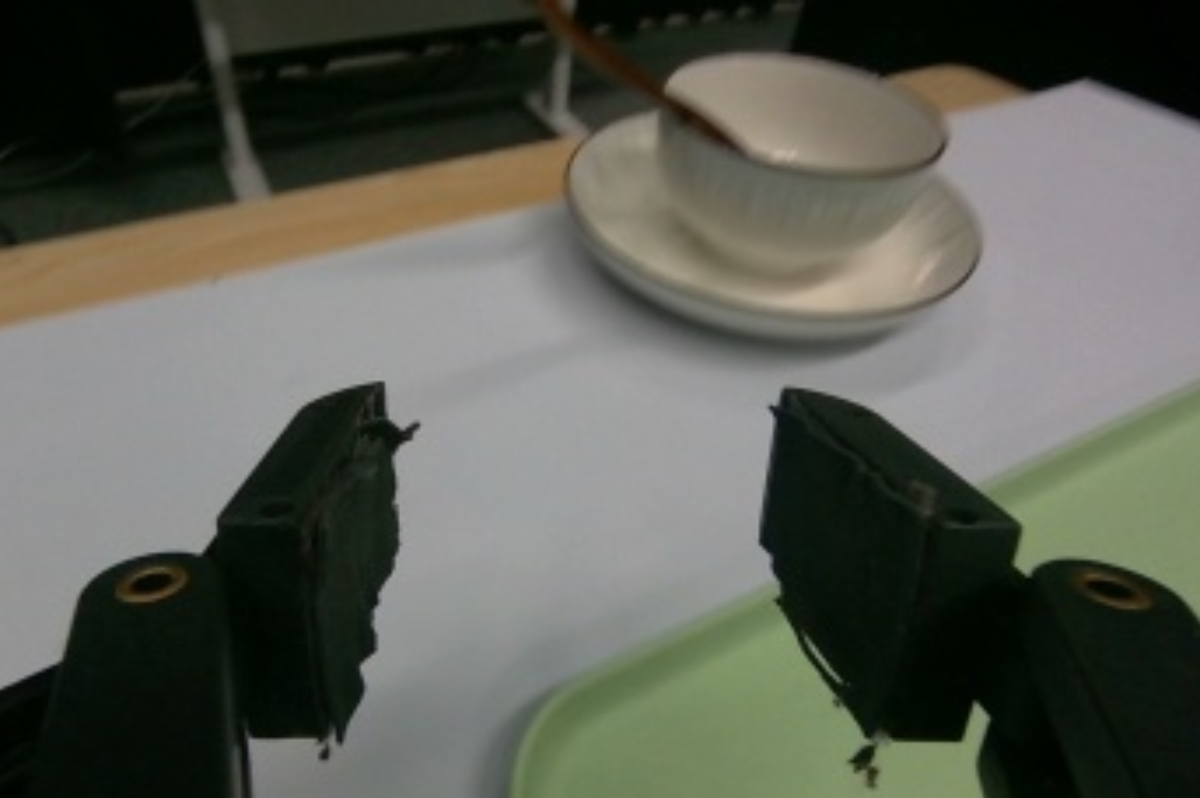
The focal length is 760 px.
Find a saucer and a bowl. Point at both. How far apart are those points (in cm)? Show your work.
Saucer: pixel (725, 306), depth: about 28.4 cm
Bowl: pixel (785, 201), depth: about 28.3 cm
Gap across the image: about 4.5 cm
Depth gap = 28.4 - 28.3 = 0.1 cm
Total distance = sqrt(gap across the image^2 + depth gap^2) = sqrt(4.5^2 + 0.1^2) = 4.5 cm
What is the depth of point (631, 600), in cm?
22.9
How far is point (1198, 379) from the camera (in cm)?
31.1
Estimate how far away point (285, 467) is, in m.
0.08
